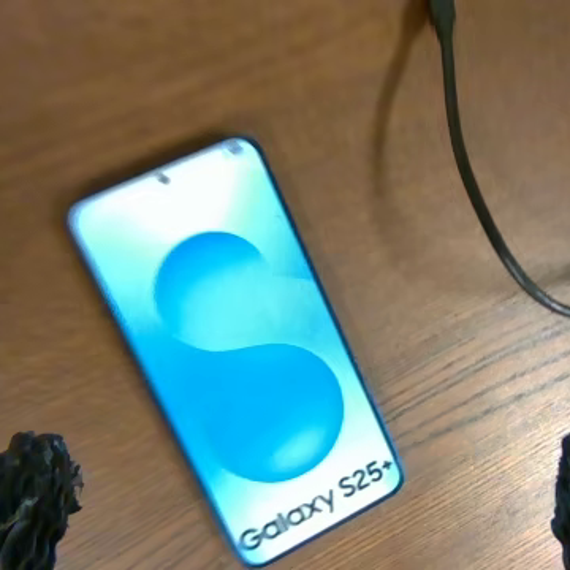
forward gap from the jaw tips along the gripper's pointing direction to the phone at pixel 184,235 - 10.7 centimeters
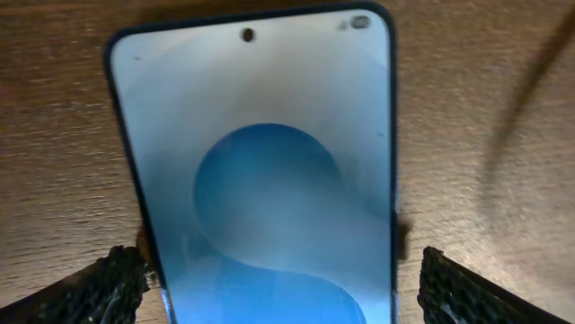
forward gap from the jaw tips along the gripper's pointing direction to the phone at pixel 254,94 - 0.8 centimeters
